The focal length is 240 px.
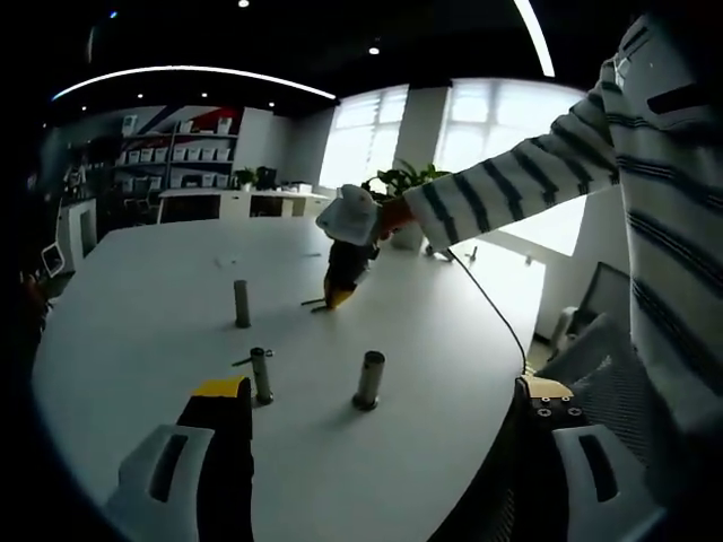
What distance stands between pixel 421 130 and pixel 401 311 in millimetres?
2871

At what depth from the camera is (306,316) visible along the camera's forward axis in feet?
1.173

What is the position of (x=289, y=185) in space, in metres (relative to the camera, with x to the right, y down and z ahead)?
(-1.452, -1.481, 3.541)

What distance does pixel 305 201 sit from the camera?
3.094m

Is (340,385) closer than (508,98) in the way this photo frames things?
Yes

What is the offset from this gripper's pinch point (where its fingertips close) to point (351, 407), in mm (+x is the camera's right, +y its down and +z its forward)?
(-30, 75, 101)

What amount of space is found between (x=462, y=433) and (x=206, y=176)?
531.2 cm

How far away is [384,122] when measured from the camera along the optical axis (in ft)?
9.982

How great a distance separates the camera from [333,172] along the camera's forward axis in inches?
153.24

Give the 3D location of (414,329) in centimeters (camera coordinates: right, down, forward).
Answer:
(5.9, 8.8, 38.5)

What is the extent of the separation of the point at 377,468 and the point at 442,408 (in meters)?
0.106

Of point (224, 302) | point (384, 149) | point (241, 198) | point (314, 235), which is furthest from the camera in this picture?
point (384, 149)

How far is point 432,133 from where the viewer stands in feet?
8.127

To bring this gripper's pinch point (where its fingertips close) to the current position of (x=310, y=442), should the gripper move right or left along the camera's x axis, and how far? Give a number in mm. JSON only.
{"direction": "left", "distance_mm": 63}

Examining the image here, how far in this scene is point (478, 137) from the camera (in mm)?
2172

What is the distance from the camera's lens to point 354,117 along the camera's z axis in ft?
11.286

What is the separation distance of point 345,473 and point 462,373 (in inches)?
8.23

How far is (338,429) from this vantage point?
18.6 cm

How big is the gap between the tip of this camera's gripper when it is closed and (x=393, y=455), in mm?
114

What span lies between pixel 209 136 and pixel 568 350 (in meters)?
5.570

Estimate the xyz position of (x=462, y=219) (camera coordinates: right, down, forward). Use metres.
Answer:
(0.108, -0.072, 0.287)

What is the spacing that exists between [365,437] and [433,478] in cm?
7.4

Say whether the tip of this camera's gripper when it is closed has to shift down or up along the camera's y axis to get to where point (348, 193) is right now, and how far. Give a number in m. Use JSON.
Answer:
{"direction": "up", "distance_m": 0.154}

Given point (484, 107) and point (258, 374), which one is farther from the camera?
point (484, 107)

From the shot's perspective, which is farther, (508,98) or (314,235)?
(508,98)

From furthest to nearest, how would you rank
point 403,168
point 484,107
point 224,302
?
1. point 403,168
2. point 484,107
3. point 224,302

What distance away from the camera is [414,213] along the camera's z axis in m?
0.308
